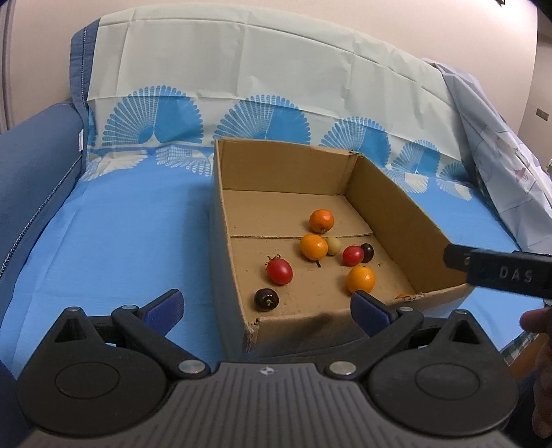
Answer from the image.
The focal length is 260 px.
How wide does the hand have to open to take the dark fruit at pixel [267, 301]? Round it.
Answer:
around 3 cm
Can you estimate how far the brown cardboard box at pixel [269, 185] is from the blue fan-print cloth at pixel [129, 237]? Round it.
Answer:
around 27 cm
What is the distance between the camera and the blue fan-print cloth at pixel [129, 237]? Round it.
Answer:
around 38 cm
